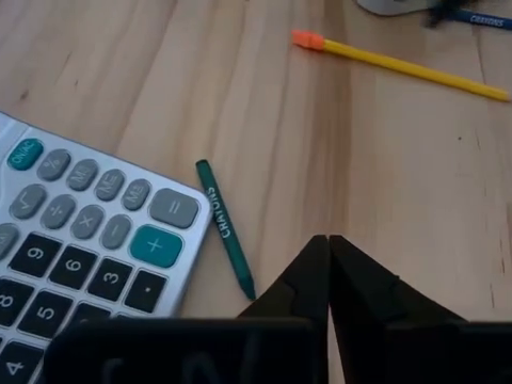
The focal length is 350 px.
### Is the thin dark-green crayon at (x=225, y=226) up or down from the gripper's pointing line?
Down.

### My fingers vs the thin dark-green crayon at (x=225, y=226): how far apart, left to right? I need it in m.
0.053 metres to the left.

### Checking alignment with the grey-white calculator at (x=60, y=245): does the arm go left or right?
Left.

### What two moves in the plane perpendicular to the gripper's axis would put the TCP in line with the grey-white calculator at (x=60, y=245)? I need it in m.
0.124 metres to the left, 0.022 metres down.

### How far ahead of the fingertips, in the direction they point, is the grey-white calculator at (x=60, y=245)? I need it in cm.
4.6 centimetres.

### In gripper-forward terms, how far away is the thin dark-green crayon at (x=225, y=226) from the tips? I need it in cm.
7.8 centimetres.

